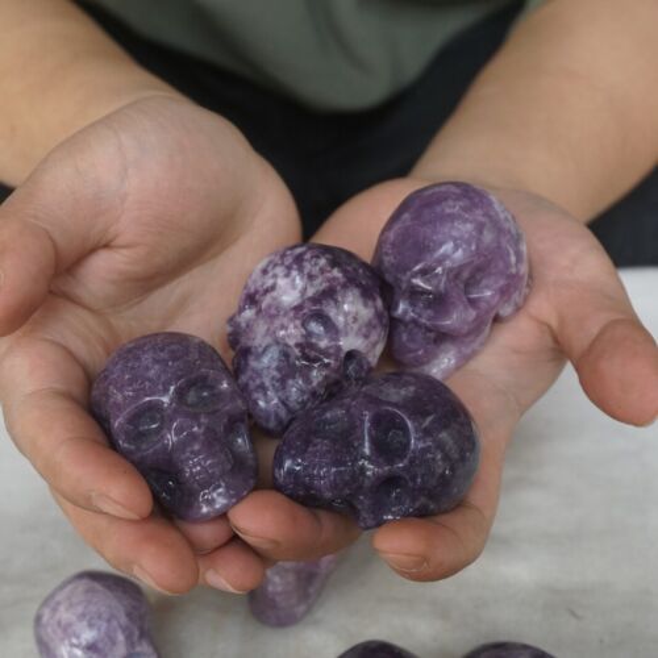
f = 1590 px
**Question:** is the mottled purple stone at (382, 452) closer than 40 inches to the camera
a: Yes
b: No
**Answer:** a

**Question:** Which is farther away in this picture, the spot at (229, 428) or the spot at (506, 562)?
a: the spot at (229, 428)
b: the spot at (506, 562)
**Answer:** b

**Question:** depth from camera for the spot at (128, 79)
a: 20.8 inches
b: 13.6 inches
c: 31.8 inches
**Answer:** a

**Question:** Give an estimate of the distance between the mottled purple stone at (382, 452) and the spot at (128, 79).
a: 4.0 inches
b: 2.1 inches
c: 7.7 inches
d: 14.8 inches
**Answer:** c

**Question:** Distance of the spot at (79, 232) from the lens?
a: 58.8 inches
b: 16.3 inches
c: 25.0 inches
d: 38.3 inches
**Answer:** b

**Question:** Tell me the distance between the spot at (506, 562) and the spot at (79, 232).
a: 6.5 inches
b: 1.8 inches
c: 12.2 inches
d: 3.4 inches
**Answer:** a

